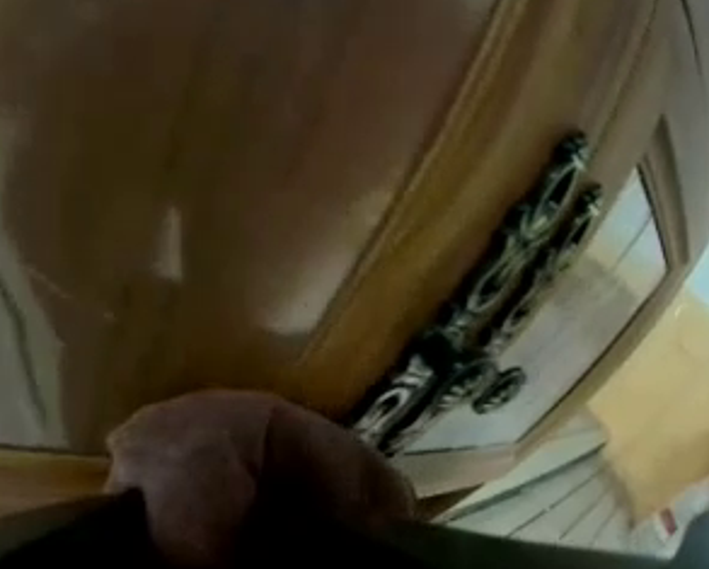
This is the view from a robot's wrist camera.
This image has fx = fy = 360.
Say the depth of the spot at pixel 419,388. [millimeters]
Approximately 126 mm

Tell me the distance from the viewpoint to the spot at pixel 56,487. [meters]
Approximately 0.082 m

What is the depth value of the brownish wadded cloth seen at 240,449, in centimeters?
Approximately 8.6 cm

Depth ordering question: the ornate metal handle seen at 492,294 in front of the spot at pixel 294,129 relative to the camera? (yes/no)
No

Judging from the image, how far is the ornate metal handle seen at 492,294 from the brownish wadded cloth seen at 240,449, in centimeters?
Approximately 8.3 cm

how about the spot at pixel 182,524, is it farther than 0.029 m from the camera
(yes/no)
Yes

